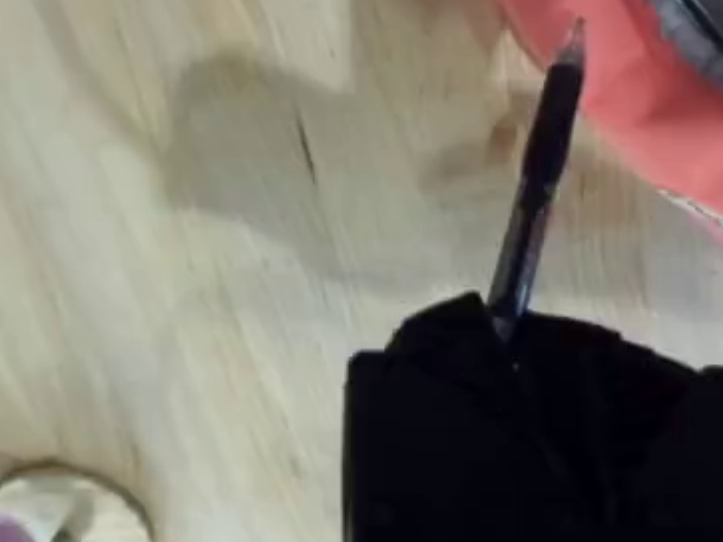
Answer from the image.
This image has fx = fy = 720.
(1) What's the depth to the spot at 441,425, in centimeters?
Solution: About 14.0 centimeters
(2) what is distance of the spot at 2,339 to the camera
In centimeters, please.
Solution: About 36.7 centimeters
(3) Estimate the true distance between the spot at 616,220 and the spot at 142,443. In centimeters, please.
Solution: About 26.9 centimeters
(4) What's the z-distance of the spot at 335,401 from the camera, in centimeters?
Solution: About 37.5 centimeters
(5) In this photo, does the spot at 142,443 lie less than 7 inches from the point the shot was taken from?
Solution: No
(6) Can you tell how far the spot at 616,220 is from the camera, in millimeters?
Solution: About 330 millimeters
